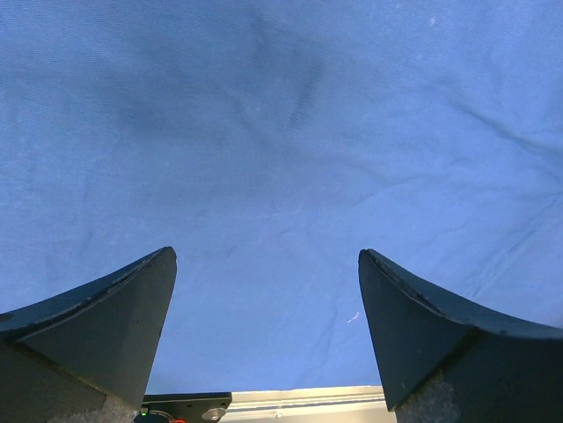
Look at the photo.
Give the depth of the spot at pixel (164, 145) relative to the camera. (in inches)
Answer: 7.8 in
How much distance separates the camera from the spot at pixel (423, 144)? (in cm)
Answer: 23.9 cm
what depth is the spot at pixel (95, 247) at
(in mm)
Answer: 230 mm
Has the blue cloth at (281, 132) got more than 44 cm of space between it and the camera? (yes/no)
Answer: no
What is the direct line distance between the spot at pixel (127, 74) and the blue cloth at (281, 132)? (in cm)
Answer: 8.8 cm
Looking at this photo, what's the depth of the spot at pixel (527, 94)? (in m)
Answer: 0.232 m
